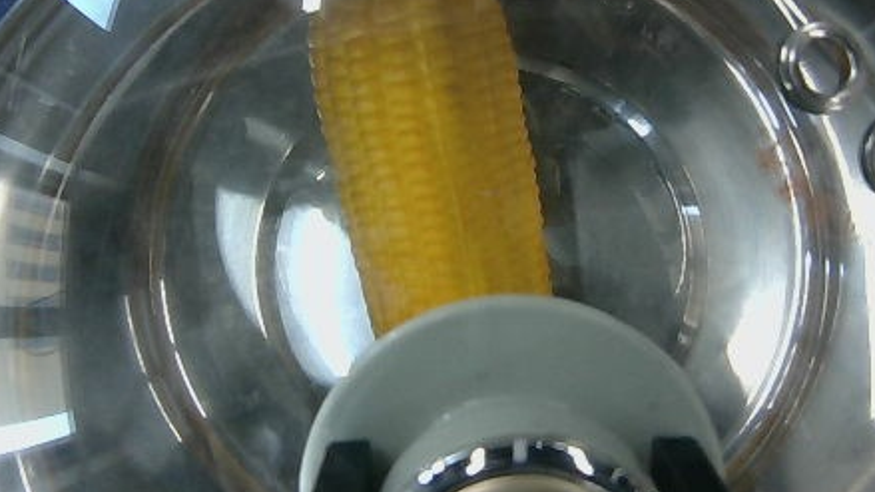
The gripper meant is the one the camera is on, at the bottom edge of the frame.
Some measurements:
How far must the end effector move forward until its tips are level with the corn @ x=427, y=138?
Around 62 mm to go.
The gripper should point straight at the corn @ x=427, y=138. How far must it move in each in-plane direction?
Needs 16 mm left and 56 mm up to point at the corn @ x=427, y=138.
